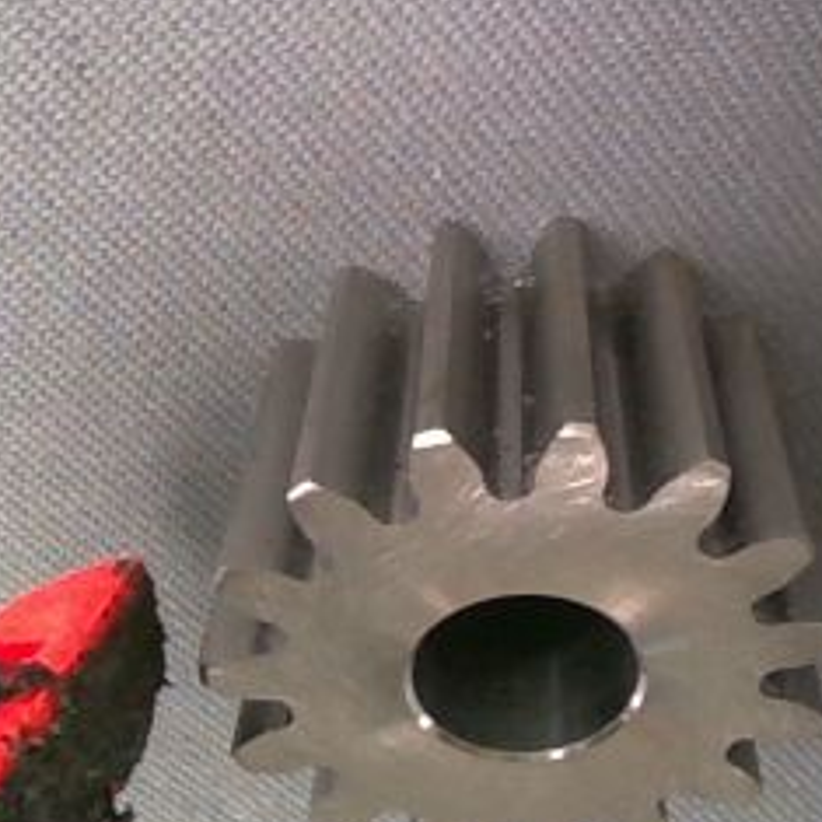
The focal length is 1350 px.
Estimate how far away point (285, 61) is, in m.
0.09
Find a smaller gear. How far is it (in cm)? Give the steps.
Pixel: (505, 589)
Edge pixels: (247, 475), (781, 605)
Apparent span = √((781 − 247)² + (605 − 475)²) = 550 px
Real span ≈ 3.6 cm
Depth = focal length × real span / apparent span = 1350 × 3.6 / 550 = 8.8 cm
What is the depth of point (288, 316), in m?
0.10
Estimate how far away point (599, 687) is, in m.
0.09
